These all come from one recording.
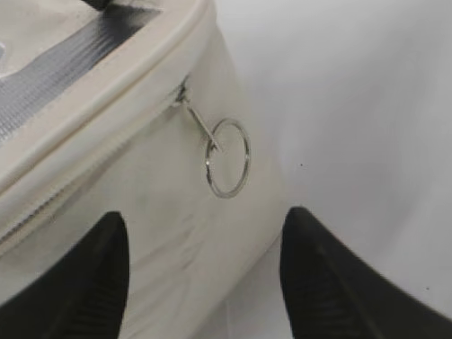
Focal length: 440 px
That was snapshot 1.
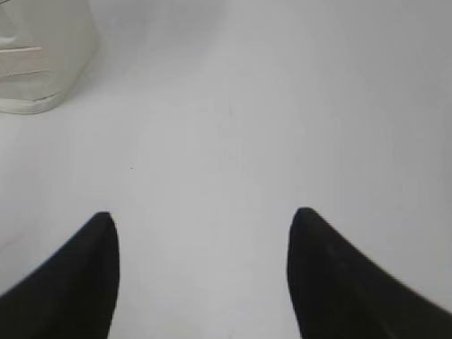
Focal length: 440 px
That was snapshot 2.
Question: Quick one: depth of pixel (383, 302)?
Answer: 3.0in

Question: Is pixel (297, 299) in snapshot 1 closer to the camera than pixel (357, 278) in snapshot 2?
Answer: No

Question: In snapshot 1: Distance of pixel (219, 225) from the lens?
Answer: 7.4in

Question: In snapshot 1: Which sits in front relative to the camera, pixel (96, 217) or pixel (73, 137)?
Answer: Pixel (73, 137)

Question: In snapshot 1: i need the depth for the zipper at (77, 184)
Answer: 4.9in

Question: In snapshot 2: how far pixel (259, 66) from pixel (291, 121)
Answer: 2.9in

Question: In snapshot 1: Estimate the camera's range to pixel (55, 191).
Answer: 4.6in

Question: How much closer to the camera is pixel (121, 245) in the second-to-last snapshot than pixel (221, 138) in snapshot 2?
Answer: 10.7in

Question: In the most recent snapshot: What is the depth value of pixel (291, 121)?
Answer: 15.4in

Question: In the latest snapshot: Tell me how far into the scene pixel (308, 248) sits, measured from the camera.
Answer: 4.0in

